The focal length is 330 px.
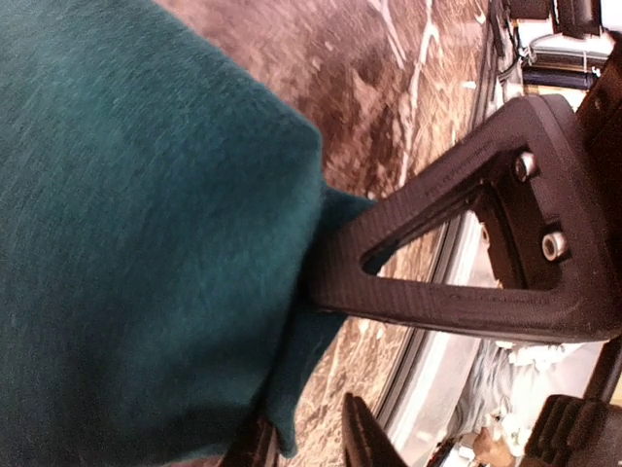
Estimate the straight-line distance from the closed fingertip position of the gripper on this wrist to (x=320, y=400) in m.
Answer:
0.035

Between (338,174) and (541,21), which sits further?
(541,21)

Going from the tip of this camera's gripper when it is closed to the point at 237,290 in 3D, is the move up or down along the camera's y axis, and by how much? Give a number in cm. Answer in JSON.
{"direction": "up", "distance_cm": 4.0}

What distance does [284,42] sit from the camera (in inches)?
2.94

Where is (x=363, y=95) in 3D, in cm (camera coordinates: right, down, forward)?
(2.1, -4.7, 10.6)

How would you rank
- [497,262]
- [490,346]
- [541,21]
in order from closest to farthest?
[497,262], [541,21], [490,346]

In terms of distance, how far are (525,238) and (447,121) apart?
128 mm

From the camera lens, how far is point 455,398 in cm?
51.6

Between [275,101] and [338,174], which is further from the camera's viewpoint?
[338,174]

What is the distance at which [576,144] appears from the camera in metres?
0.061

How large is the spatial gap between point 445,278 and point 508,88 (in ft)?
1.134

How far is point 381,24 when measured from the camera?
0.107 metres

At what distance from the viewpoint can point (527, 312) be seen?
2.38 inches

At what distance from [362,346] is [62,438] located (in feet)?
0.404

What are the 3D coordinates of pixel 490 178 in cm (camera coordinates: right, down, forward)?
(5.1, -1.5, 8.0)

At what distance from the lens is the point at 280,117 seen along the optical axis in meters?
0.069

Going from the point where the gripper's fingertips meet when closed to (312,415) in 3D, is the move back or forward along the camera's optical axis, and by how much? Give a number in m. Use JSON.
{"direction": "forward", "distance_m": 0.030}

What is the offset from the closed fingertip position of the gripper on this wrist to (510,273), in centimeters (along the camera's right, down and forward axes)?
(6.3, -3.9, 0.0)

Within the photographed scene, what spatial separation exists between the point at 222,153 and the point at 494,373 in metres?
1.026

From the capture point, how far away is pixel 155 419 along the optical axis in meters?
0.062

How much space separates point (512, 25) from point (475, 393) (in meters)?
0.880

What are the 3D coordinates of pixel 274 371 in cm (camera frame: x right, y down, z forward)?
(-0.8, 3.9, 9.0)

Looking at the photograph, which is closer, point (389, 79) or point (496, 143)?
point (496, 143)

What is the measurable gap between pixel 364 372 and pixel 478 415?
0.909m

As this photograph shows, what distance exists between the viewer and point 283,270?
8.2 centimetres

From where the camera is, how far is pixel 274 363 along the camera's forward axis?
9.0cm

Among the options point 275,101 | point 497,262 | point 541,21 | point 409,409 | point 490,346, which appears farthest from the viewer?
point 490,346
